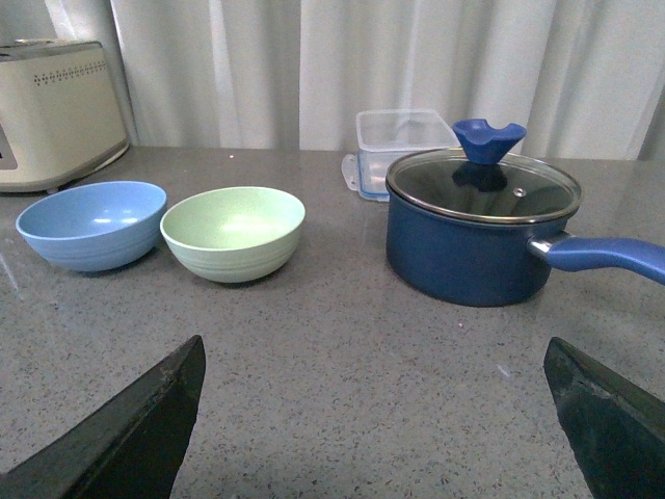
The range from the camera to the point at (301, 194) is 22.7in.
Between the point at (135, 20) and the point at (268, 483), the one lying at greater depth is the point at (135, 20).
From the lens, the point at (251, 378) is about 11.5in away.
